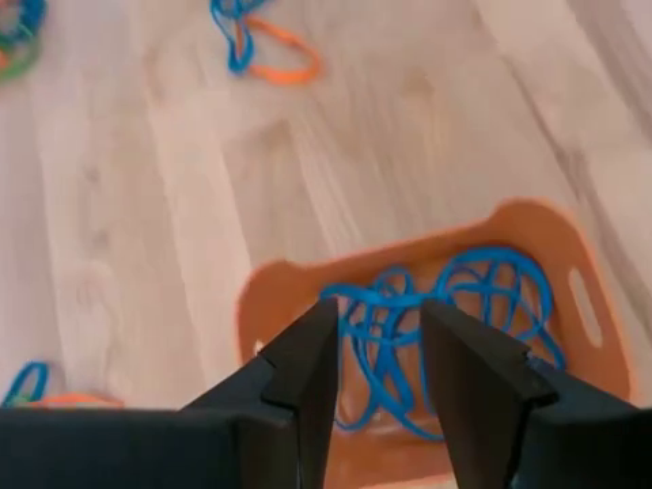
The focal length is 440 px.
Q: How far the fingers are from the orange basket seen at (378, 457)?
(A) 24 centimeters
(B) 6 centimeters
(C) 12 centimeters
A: (C) 12 centimeters
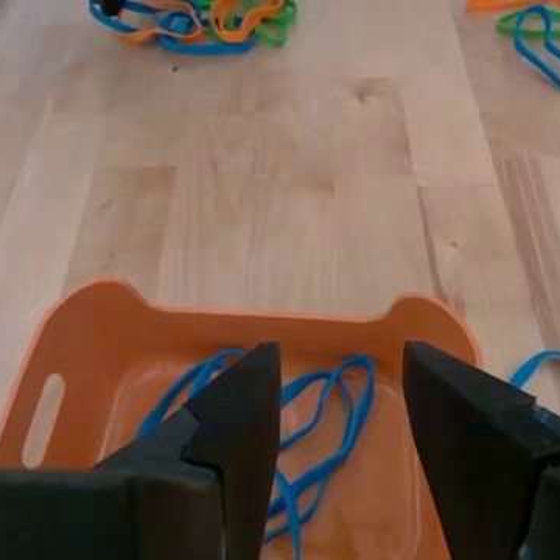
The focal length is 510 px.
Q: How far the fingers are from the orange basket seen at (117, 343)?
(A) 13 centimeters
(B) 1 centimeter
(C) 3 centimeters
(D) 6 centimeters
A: (A) 13 centimeters
